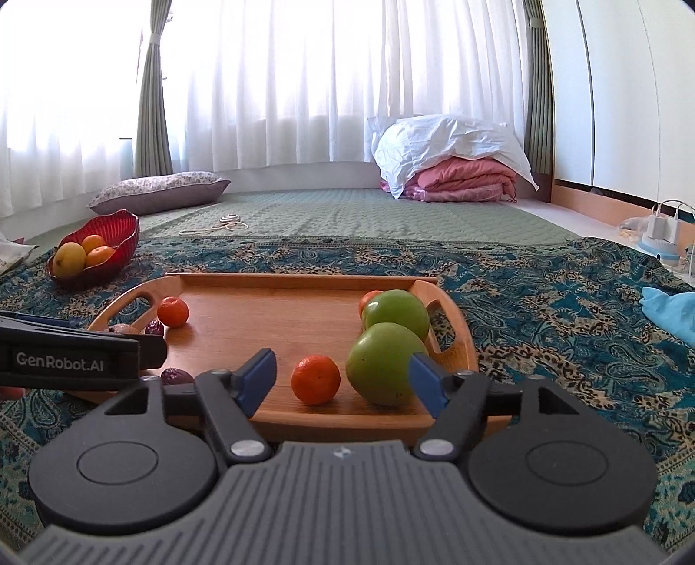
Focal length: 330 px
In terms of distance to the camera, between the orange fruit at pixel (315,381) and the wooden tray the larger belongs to the wooden tray.
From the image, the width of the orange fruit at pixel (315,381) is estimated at 0.035 meters.
